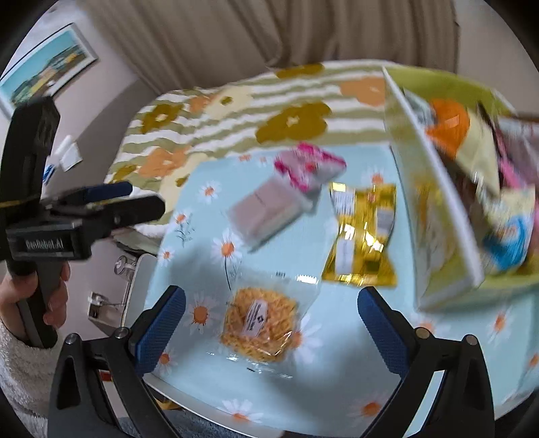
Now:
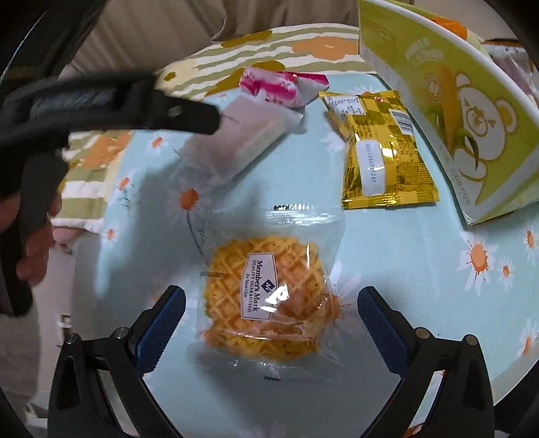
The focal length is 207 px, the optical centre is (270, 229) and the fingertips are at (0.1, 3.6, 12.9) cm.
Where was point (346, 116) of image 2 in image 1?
[338, 214]
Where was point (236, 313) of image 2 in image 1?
[240, 329]
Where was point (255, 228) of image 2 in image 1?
[264, 282]
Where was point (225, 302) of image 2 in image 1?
[235, 322]
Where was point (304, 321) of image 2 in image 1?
[274, 342]
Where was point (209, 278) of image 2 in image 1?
[230, 306]
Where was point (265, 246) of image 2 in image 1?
[265, 296]
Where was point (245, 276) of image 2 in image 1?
[250, 311]
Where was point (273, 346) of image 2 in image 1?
[255, 351]
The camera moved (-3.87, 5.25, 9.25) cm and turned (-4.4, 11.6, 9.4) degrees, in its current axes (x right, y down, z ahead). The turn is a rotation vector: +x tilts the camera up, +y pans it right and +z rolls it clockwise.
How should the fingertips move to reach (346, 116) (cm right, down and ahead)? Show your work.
In image 1: (338, 214)
Lens distortion: too large to triangulate
Depth by eye ≈ 14.7 cm
Right of the camera ≈ 6.4 cm
Down from the camera ≈ -9.6 cm
From the fingertips = (right, down, depth) − fingertips = (6.4, -9.6, 14.7) − (0.1, 3.6, 12.9) = (6.3, -13.2, 1.8) cm
Would the fingertips close on that exact spot? no
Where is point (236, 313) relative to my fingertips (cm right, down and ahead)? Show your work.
In image 1: (240, 329)
Lens distortion: small
Without the rotation = (240, 329) rotated by (4.4, -11.6, -9.4) degrees = (213, 321)
Parallax in x = 213 − 236 = -23 px
Pixels from centre = 213 − 270 = -57 px
Depth = (focal length × move right − pixels from centre × move ahead) ÷ parallax = (207 × (-3.87) − (-57) × 9.25) ÷ (-23) = (-801.09 − (-527.25)) ÷ (-23) = -273.84 ÷ (-23) = 11.9 cm
Right of the camera ≈ -2.1 cm
Down from the camera ≈ 5.2 cm
From the fingertips = (right, down, depth) − fingertips = (-2.1, 5.2, 11.9) − (0.1, 3.6, 12.9) = (-2.2, 1.6, -1.0) cm
Would the fingertips close on that exact spot? maybe
